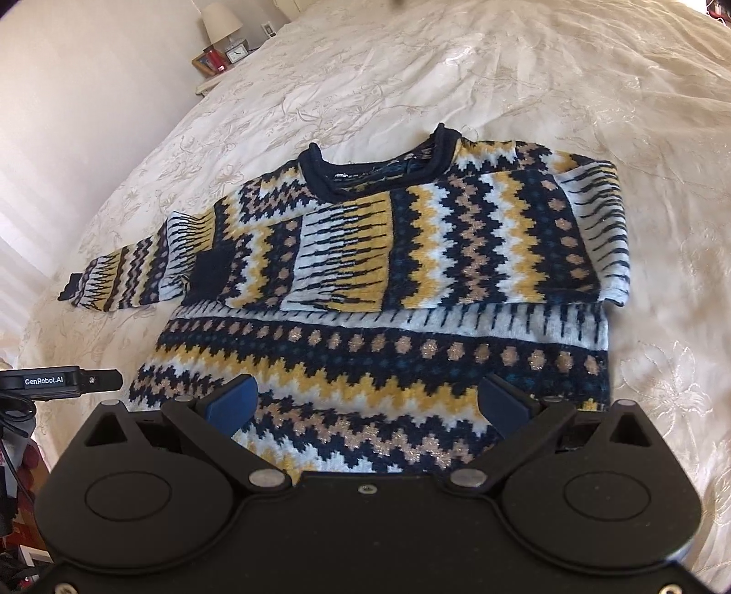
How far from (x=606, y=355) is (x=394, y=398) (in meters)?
0.130

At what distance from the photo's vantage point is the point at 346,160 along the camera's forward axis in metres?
0.361

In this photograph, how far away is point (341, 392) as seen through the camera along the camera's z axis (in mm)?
210

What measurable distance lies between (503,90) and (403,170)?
183mm

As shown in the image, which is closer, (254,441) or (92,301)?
(254,441)

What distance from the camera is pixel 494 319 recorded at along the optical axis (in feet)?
0.655

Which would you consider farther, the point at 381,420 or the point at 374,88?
the point at 374,88

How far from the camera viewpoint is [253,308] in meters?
0.277

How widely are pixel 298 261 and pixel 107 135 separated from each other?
1.419m

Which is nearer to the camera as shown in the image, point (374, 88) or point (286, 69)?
point (374, 88)

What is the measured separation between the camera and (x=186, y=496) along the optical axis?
0.153 feet

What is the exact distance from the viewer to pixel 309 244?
0.959ft

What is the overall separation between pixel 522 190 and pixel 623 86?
0.253 meters

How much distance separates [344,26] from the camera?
0.727 metres

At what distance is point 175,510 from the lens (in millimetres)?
43

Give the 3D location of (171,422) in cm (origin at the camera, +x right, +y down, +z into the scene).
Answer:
(-5.1, 3.1, 7.2)

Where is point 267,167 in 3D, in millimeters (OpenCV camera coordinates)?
(-134, -178, 407)

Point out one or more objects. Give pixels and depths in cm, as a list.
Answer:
- bed (526, 68): 34.2 cm
